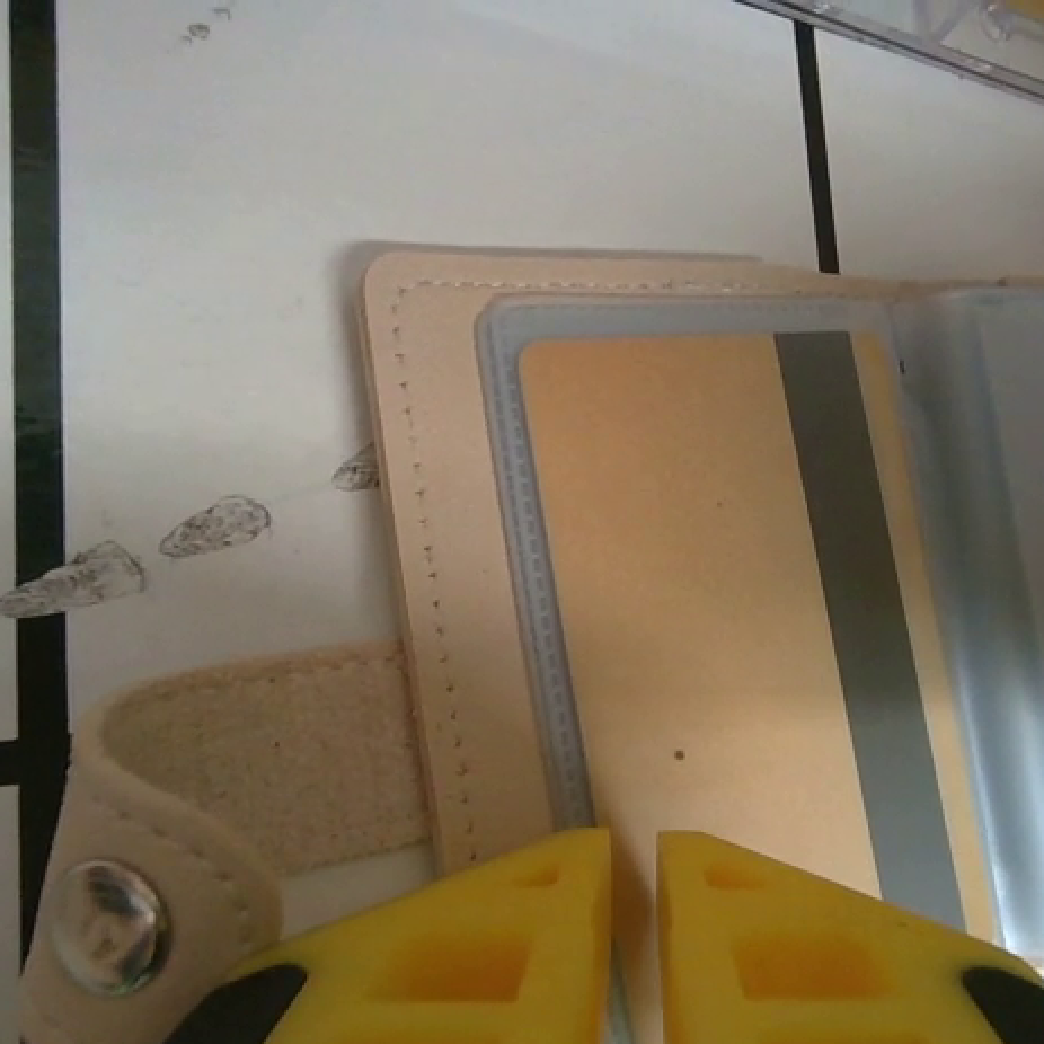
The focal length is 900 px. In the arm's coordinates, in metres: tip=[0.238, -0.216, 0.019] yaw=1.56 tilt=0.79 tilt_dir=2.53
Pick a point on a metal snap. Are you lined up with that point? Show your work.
Metal snap: pixel (120, 925)
Spot straight below the gripper: (616, 864)
Gap right in the picture ≈ -0.048 m
Gap up in the picture ≈ 0.001 m
Picture right, in the arm's axes = (cos(yaw), sin(yaw)) = (cos(1.56), sin(1.56)) = (0.011, 1.000)
Picture up, in the arm's axes = (-sin(yaw), cos(yaw)) = (-1.000, 0.011)
Move = gap right × picture right + gap up × picture up = -0.048 × (0.011, 1.000) + 0.001 × (-1.000, 0.011) = (-0.002, -0.048) m
Target = tip + move = (0.238, -0.216) + (-0.002, -0.048) = (0.236, -0.264) m
Distance to move = √((-0.002)² + (-0.048)²) = 0.048 m
Lined up (within 0.02 m)? 0.048 ≥ 0.02, so no
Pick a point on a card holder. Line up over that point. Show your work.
Card holder: pixel (427, 567)
Spot straight below the gripper: (616, 864)
Gap right in the picture ≈ -0.021 m
Gap up in the picture ≈ 0.032 m
Picture right, in the arm's axes = (cos(yaw), sin(yaw)) = (cos(1.56), sin(1.56)) = (0.011, 1.000)
Picture up, in the arm's axes = (-sin(yaw), cos(yaw)) = (-1.000, 0.011)
Move = gap right × picture right + gap up × picture up = -0.021 × (0.011, 1.000) + 0.032 × (-1.000, 0.011) = (-0.032, -0.021) m
Target = tip + move = (0.238, -0.216) + (-0.032, -0.021) = (0.206, -0.237) m
Distance to move = √((-0.032)² + (-0.021)²) = 0.038 m
Lined up already (within 0.02 m)? 0.038 ≥ 0.02, so no
